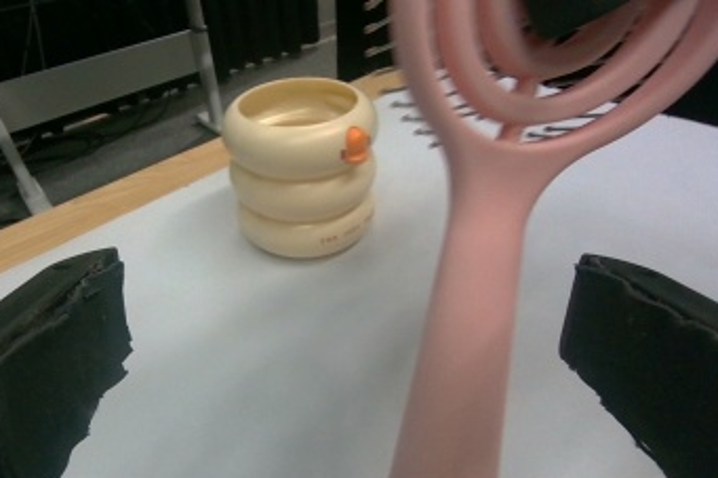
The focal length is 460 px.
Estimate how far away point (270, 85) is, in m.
0.320
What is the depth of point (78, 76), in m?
1.528
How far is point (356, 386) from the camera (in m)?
0.247
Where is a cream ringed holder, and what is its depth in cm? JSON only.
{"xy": [304, 169], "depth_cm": 27.4}
